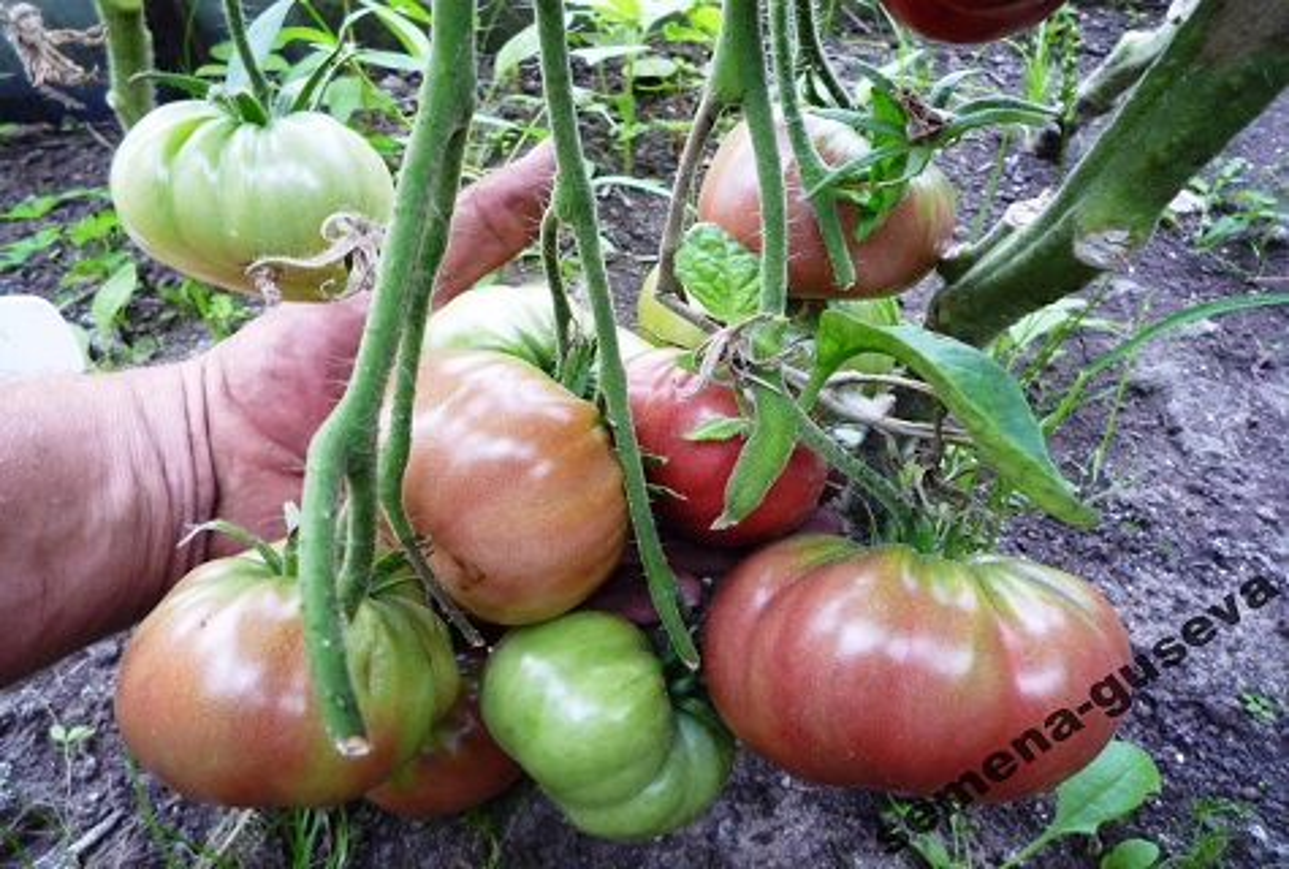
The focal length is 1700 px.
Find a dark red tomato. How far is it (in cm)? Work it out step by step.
Pixel: (915, 666)
Edge pixels: (704, 644), (1127, 693)
Apparent size = √((1127 - 704)² + (693 - 644)²) = 426 px
Actual size ≈ 11.5 cm
Depth = focal length · actual size / apparent size = 1700 · 11.5 / 426 = 45.9 cm
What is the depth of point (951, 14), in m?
0.399
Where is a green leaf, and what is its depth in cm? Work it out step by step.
Pixel: (964, 400)
Edge pixels: (826, 310), (1094, 511)
Apparent size = √((1094 - 826)² + (511 - 310)²) = 335 px
Actual size ≈ 7.4 cm
Depth = focal length · actual size / apparent size = 1700 · 7.4 / 335 = 37.6 cm
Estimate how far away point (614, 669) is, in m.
0.492
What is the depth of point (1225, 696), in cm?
64.8
